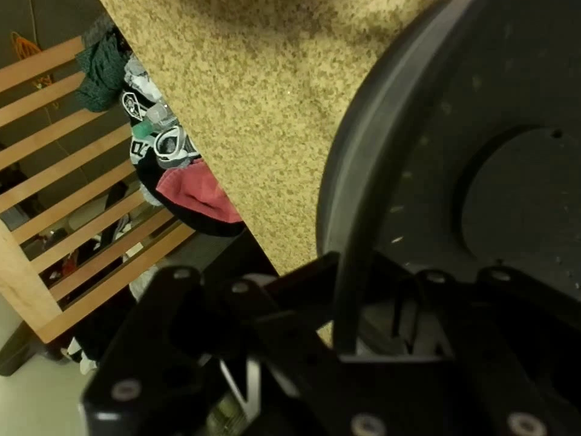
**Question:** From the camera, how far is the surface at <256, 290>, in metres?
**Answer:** about 0.119m

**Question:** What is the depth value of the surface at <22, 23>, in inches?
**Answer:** about 93.6in

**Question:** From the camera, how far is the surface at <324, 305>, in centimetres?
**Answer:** about 10.7cm

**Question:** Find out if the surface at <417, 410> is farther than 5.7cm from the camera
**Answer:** yes

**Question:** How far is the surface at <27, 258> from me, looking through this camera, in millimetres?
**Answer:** about 813mm

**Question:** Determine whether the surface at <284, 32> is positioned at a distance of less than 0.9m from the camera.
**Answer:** yes

